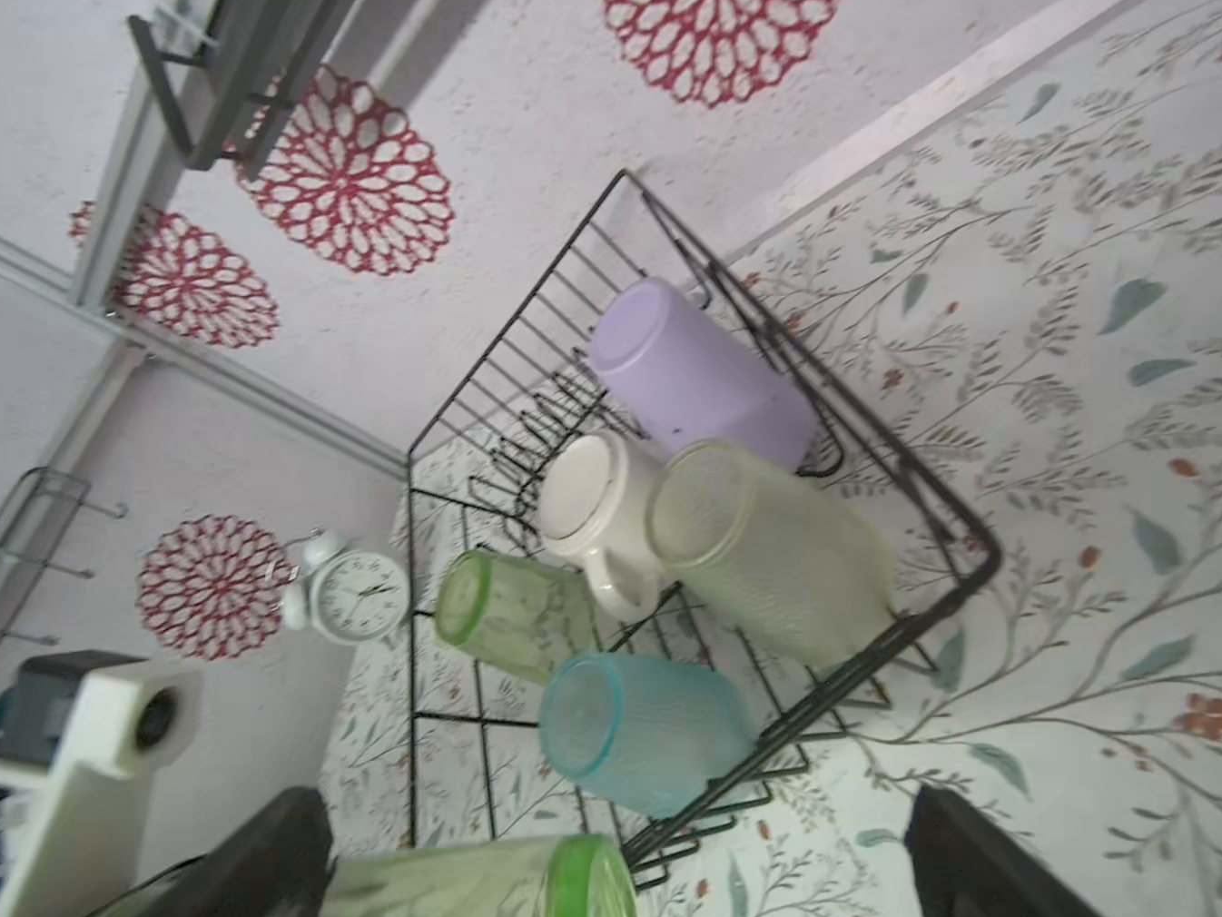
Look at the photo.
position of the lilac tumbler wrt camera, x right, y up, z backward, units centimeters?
[4.0, 4.5, -32.8]

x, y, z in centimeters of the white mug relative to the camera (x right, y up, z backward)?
[-1.3, 0.1, -37.2]

